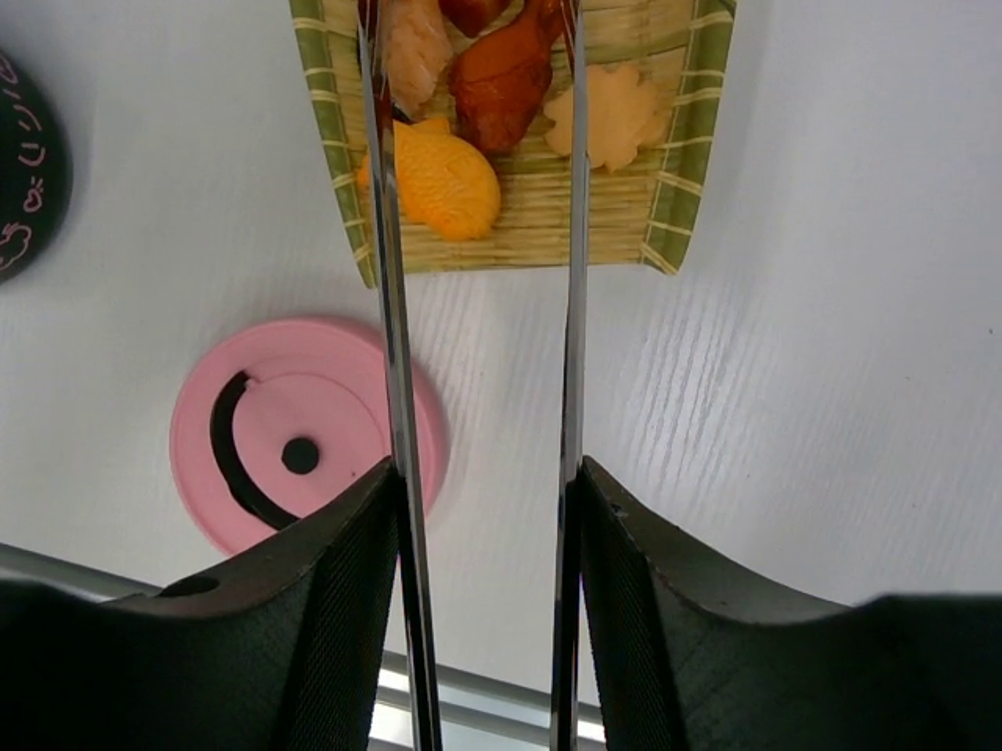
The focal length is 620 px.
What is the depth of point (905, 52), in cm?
24.5
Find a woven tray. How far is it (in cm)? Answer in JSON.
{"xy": [645, 204], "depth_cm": 23.5}
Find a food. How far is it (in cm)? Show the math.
Location: (450, 191)
Edge pixels: (442, 120), (453, 240)
Apparent span = sqrt((453 - 442)^2 + (240 - 120)^2) = 121 px
Physical span ≈ 4.6 cm
Distance from the camera = focal length * physical span / apparent span = 620 * 4.6 / 121 = 23.6 cm
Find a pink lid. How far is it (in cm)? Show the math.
Location: (310, 413)
Edge pixels: (175, 478), (383, 361)
Apparent span = sqrt((383 - 175)^2 + (478 - 361)^2) = 239 px
Physical span ≈ 11.0 cm
Distance from the camera = focal length * physical span / apparent span = 620 * 11.0 / 239 = 28.5 cm
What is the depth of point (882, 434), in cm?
26.9
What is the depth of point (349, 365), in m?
0.264
